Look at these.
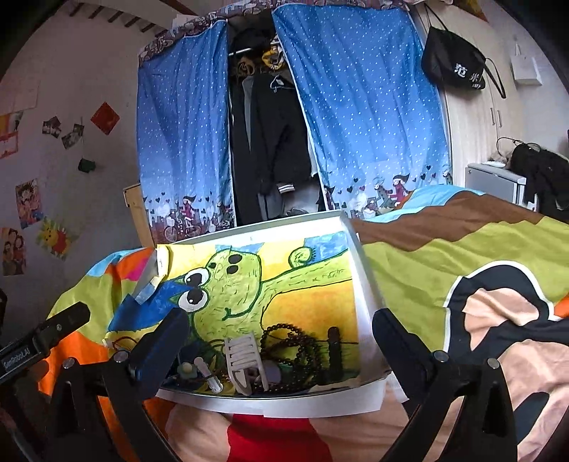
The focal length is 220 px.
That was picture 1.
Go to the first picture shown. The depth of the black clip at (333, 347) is 20 centimetres.
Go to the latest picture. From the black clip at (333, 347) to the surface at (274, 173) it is 91 centimetres.
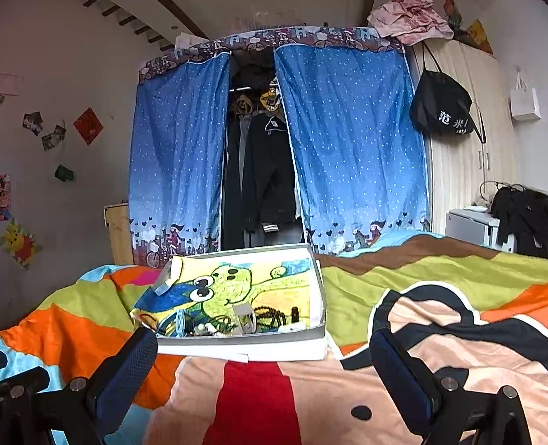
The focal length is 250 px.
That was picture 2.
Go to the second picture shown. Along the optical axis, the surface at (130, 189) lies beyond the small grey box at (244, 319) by 95 centimetres.
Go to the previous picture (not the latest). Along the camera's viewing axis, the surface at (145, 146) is 97 centimetres out.
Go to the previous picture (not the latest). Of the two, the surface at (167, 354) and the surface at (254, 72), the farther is the surface at (254, 72).
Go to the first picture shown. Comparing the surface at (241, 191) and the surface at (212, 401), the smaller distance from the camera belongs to the surface at (212, 401).
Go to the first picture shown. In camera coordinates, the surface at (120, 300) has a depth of 38 centimetres.
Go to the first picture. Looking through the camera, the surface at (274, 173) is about 99 centimetres away.
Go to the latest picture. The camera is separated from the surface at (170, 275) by 56 centimetres.
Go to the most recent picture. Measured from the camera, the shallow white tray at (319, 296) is 44 centimetres away.
